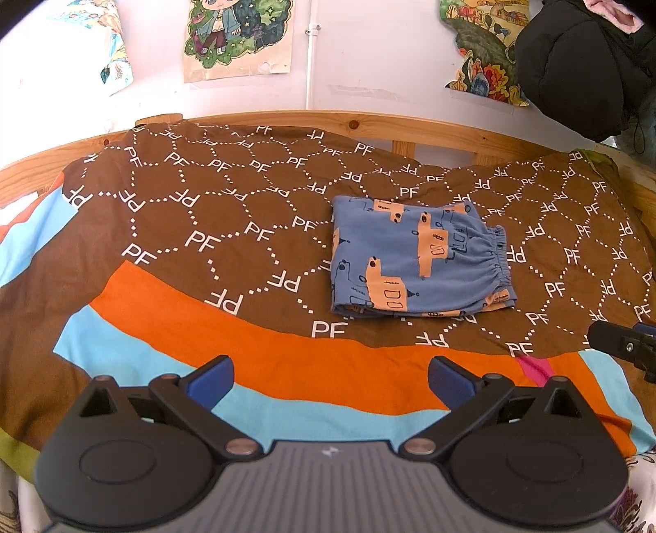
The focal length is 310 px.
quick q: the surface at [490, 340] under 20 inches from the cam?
Yes.
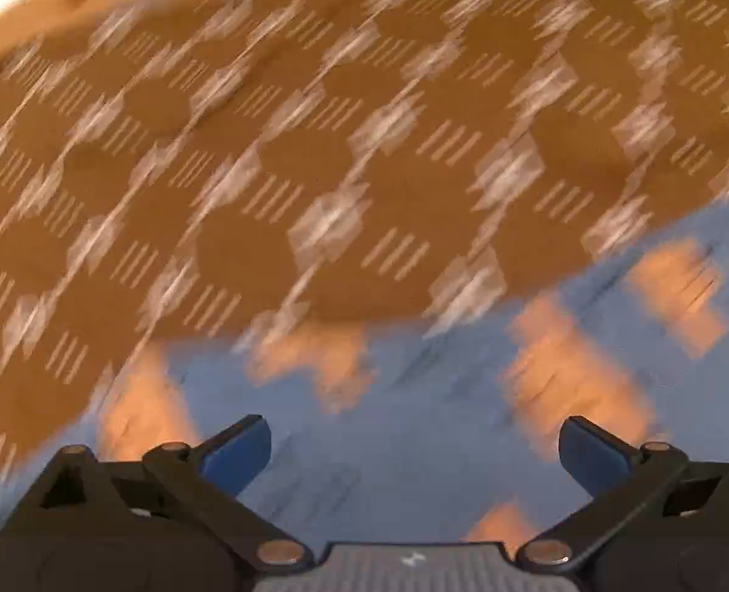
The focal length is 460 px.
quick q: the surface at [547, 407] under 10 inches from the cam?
Yes.
